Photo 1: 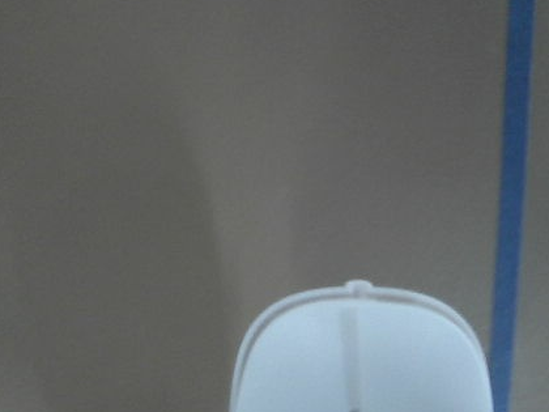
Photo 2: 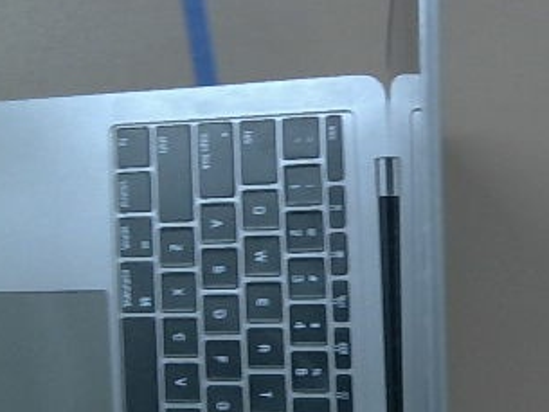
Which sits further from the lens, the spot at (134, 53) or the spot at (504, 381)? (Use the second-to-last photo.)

The spot at (504, 381) is further away.

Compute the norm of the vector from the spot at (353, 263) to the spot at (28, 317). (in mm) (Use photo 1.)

That's roughly 106 mm.

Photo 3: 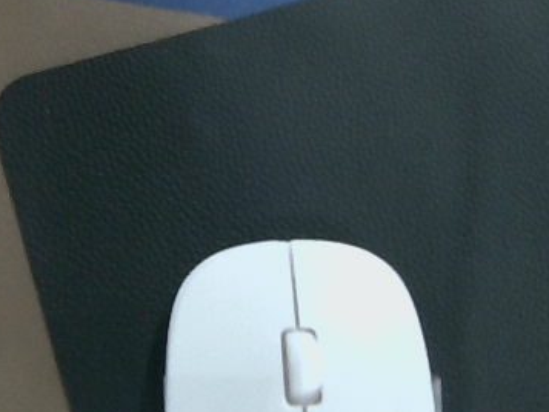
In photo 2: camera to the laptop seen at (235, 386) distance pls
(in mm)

Roughly 364 mm.

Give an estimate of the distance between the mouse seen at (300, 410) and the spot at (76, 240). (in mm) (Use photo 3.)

About 67 mm.

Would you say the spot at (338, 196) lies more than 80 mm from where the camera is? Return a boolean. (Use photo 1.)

True

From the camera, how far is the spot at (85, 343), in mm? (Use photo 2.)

That's 385 mm.

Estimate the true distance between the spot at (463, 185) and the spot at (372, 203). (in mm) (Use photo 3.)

Roughly 24 mm in a straight line.

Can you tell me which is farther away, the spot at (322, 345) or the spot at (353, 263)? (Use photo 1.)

The spot at (353, 263) is more distant.

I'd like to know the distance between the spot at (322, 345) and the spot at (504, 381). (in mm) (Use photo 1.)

That's roughly 112 mm.

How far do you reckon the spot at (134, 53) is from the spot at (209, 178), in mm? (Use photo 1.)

It's about 44 mm.

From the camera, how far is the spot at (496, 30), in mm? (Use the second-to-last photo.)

383 mm.

